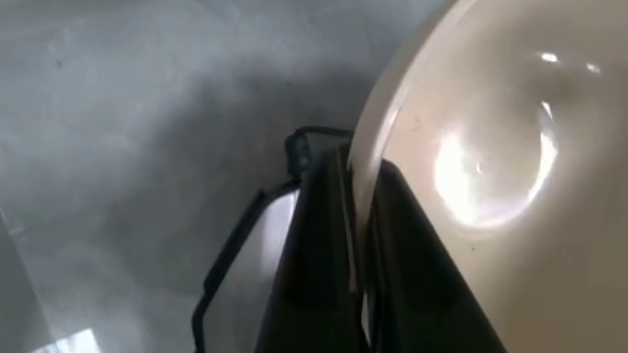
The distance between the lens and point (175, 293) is 69.8 cm.
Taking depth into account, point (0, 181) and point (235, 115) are 32.1 cm apart.
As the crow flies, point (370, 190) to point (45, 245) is 67.8 cm.
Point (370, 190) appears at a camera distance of 10.2 cm.
